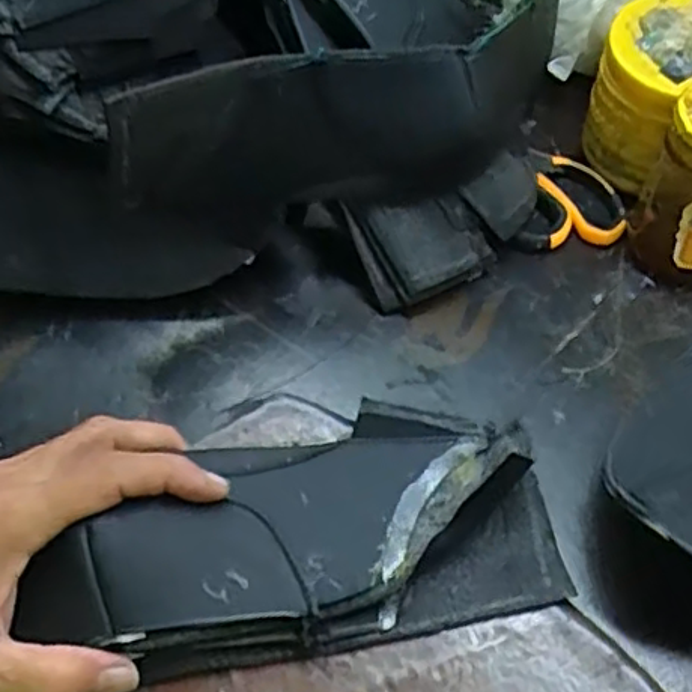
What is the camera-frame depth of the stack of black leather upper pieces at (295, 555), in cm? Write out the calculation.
Edge pixels: (14, 612), (540, 491)
Real size parallel to the image plane ≈ 22.4 cm
Size in the image = sqrt((540 - 14)^2 + (612 - 491)^2) = 540 px
Focal length ≈ 850 px
Distance = focal length * real size / size in the image = 850 * 22.4 / 540 = 35.3 cm
